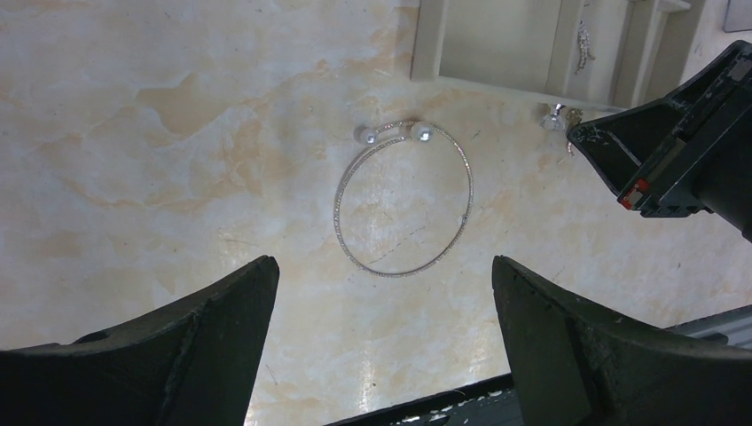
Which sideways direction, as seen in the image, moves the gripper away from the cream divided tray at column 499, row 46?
left
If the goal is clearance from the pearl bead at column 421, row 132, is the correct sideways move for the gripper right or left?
left
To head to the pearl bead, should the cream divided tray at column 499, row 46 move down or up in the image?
down
